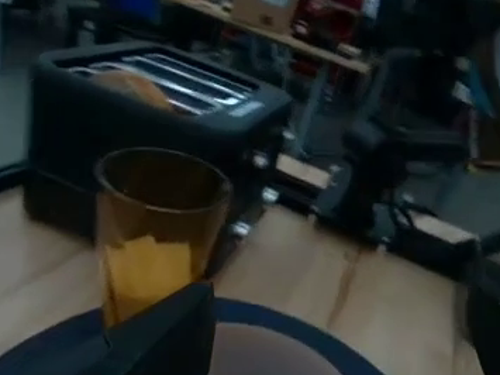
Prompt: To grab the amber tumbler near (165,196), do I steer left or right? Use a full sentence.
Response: From the hand's current position, the amber tumbler is to the left.

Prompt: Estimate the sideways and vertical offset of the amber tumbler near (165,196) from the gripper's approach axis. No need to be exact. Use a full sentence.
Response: To line the gripper up with the amber tumbler near (165,196) in its own frame, it should move 12 centimetres left and 4 centimetres down.

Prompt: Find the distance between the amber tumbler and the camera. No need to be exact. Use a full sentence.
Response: The amber tumbler sits 35 centimetres from the camera.

